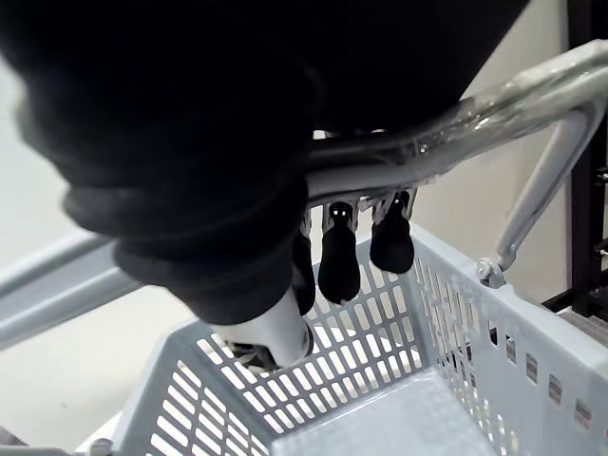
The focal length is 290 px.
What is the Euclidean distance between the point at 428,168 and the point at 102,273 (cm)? 11.5
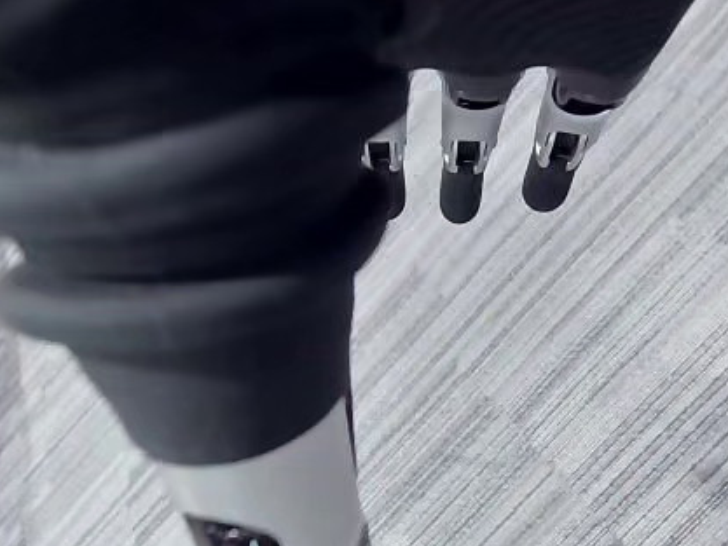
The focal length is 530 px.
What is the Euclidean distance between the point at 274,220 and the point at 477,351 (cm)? 67.3
